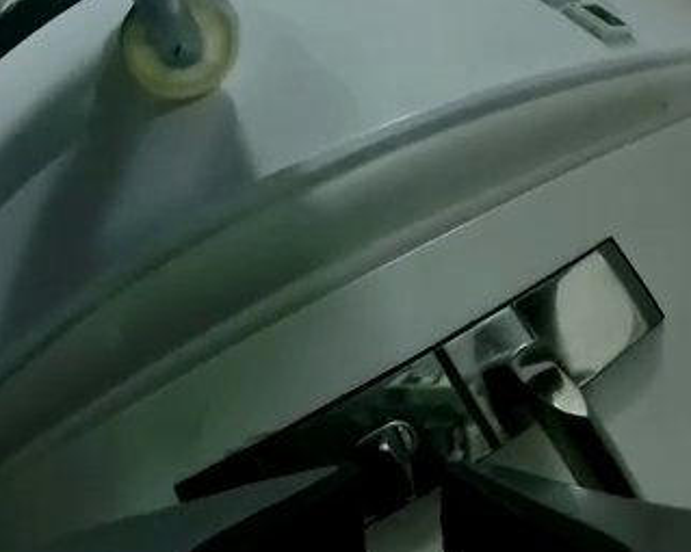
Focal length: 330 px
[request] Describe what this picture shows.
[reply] A dim, greenish view shows dark gripper fingers near a shiny rectangular metal fitting with a small knob-like piece and a lever-like piece on a pale surface, with a round yellowish-white object at the upper left.
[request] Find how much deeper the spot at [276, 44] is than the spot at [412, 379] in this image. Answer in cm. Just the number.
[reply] 21.1
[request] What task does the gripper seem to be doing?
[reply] It seems to be reaching for or working the small knob-like piece on the shiny metal fitting.
